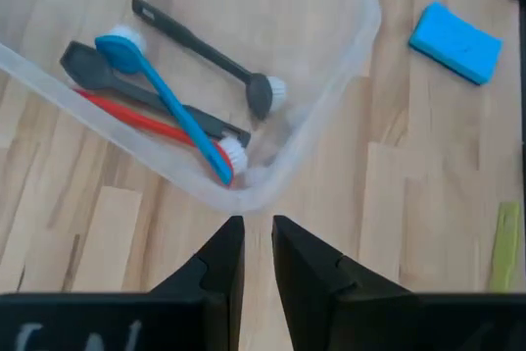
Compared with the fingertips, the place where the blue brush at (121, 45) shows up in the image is higher.
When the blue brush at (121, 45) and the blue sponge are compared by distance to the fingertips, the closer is the blue brush.
